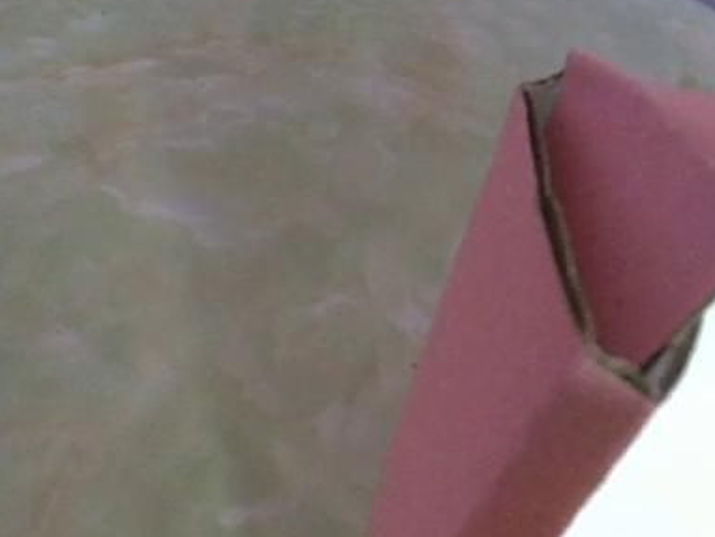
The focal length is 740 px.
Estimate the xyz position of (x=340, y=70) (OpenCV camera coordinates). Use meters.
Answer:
(-0.007, -0.080, 0.307)

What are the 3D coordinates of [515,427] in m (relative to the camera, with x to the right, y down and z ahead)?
(0.011, 0.011, 0.051)

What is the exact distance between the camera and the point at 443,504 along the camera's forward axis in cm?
6.1

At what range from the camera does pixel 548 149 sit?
0.257 ft

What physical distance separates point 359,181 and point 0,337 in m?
0.13

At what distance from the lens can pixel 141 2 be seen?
306mm

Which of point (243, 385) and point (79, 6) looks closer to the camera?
point (243, 385)

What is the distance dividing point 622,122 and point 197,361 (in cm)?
14.1

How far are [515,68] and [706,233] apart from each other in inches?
12.31

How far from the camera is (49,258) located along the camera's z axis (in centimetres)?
20.2

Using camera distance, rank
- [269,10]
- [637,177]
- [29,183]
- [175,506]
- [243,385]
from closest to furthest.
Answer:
[637,177] → [175,506] → [243,385] → [29,183] → [269,10]

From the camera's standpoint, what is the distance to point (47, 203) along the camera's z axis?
21.6cm

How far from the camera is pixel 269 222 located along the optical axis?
23.3 centimetres

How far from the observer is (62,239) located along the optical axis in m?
0.21

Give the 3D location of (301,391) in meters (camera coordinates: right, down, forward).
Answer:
(-0.015, 0.032, 0.190)

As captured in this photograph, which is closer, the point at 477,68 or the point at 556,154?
the point at 556,154

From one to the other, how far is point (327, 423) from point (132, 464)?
48 mm

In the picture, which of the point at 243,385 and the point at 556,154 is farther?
the point at 243,385

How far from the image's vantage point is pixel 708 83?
392 millimetres

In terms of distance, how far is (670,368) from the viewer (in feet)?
0.15

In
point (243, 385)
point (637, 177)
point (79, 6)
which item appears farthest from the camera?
point (79, 6)

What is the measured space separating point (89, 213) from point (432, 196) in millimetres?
115

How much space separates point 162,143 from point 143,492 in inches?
4.98
